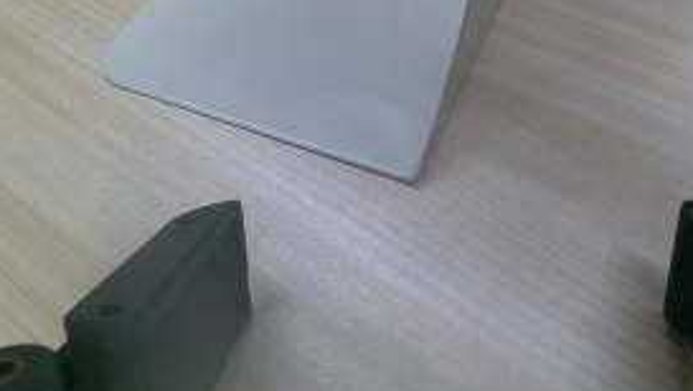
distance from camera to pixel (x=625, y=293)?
Around 10.0 cm.
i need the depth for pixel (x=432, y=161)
Around 11.9 cm.
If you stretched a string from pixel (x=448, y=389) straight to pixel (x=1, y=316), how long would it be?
Around 8.6 cm.
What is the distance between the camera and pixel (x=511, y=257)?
Around 10.6 cm.
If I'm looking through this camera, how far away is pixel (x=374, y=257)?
Around 11.0 cm.
